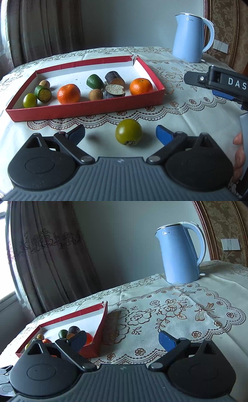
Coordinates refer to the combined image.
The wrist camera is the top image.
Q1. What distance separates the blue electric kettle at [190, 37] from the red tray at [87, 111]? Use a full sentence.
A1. The estimated distance from the red tray at [87, 111] to the blue electric kettle at [190, 37] is 50.8 cm.

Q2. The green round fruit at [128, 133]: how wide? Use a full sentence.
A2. The span of the green round fruit at [128, 133] from edge to edge is 3.4 cm.

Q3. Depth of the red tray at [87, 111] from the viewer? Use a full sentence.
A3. Relative to the camera, the red tray at [87, 111] sits at a depth of 17.8 cm.

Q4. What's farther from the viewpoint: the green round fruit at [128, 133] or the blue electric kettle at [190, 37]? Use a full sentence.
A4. Ranking the green round fruit at [128, 133] and the blue electric kettle at [190, 37] by depth, the farther comes out as the blue electric kettle.

